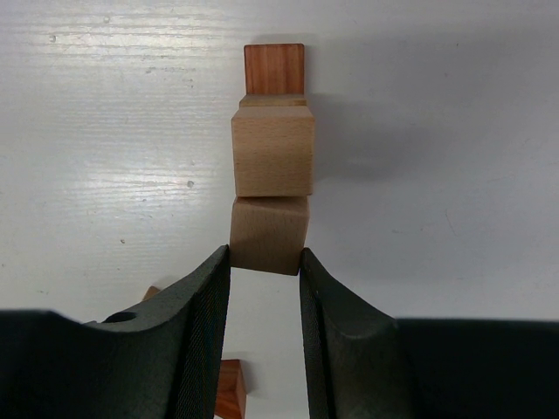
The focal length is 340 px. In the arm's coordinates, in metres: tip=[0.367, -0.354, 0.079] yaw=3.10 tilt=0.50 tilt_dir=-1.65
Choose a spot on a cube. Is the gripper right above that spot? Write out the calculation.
Cube: at (272, 135)
Where the gripper would land: (264, 252)
Gap right in the image ~ 0.004 m
Gap up in the image ~ 0.051 m
Image right, in the arm's axes = (cos(yaw), sin(yaw)) = (cos(3.10), sin(3.10)) = (-0.999, 0.042)
Image up, in the arm's axes = (-sin(yaw), cos(yaw)) = (-0.042, -0.999)
Move = gap right * image right + gap up * image up = 0.004 * (-0.999, 0.042) + 0.051 * (-0.042, -0.999) = (-0.006, -0.051) m
Goal = tip + move = (0.367, -0.354) + (-0.006, -0.051) = (0.361, -0.405) m
Length of the move = sqrt((-0.006)**2 + (-0.051)**2) = 0.051 m
Lined up (within 0.02 m)? 0.051 >= 0.02, so no
